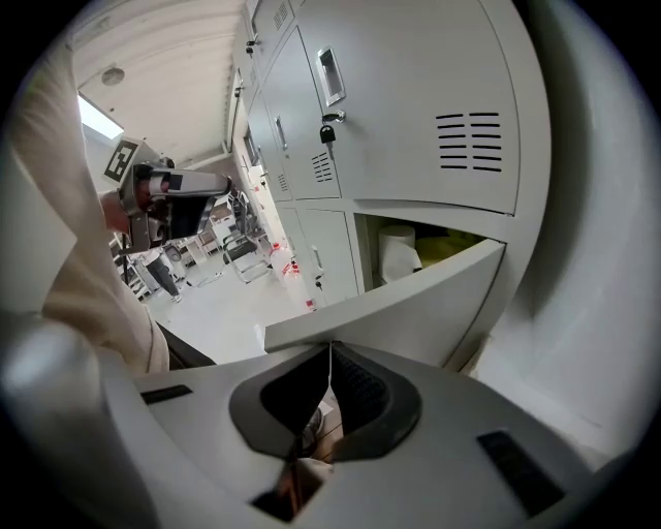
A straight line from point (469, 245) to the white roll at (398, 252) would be 197 millimeters long.
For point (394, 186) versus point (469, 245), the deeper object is point (469, 245).
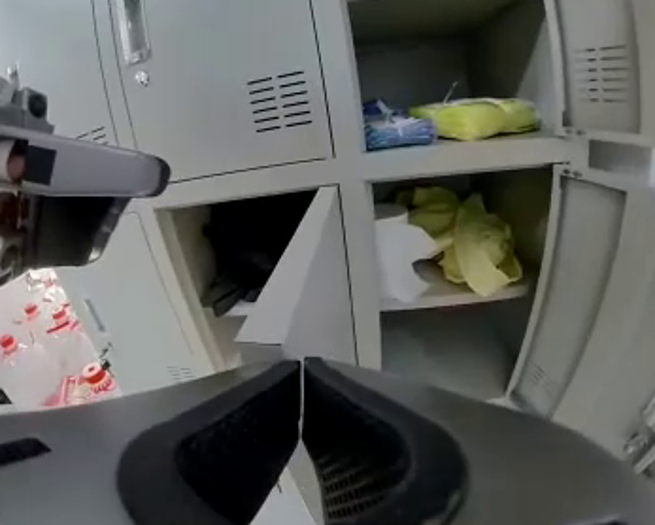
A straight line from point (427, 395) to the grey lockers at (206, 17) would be 386 millimeters long.
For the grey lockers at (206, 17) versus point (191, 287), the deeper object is point (191, 287).
